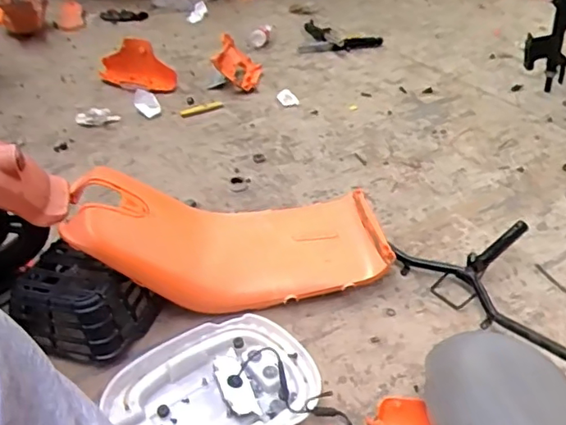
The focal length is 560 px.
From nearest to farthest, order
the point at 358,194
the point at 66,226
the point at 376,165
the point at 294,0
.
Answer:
the point at 66,226 → the point at 358,194 → the point at 376,165 → the point at 294,0

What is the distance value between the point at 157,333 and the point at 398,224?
62.5 centimetres

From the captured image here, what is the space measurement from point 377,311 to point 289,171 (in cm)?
47.4

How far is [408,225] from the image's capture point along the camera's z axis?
1.35m

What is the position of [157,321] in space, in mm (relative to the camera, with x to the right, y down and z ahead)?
(-238, 206, 1070)

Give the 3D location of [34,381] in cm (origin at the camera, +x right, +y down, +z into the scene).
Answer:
(-11.6, 7.9, 26.3)

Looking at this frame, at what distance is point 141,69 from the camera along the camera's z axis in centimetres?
170.3

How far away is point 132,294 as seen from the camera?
1036mm

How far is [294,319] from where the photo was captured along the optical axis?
111.4 cm

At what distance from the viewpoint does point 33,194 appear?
0.99 metres

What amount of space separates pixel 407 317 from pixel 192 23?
137.5 cm

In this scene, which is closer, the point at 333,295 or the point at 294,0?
the point at 333,295

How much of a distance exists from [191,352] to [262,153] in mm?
654

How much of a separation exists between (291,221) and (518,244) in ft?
1.70

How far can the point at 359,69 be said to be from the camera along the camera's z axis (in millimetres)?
1876

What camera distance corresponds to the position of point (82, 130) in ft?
5.14

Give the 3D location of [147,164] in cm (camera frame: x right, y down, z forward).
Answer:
(-35.2, -12.5, 146.2)

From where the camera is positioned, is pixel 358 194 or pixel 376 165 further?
pixel 376 165

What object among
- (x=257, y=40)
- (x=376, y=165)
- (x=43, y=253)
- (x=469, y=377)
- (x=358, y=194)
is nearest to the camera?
(x=469, y=377)

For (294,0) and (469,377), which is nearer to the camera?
(469,377)

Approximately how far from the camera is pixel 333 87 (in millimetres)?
1805

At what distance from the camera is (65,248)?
1086mm

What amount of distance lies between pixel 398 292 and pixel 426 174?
0.45 metres
